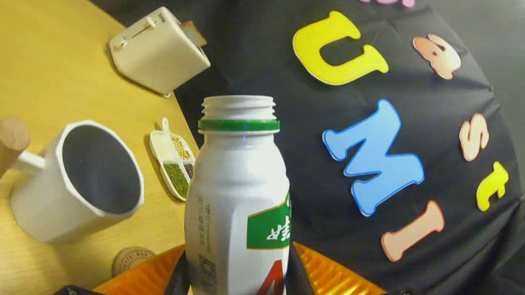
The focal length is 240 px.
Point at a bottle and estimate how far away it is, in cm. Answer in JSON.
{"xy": [240, 189], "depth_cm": 9.3}
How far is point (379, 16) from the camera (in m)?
0.663
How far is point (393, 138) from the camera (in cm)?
64.4
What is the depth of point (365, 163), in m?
0.659
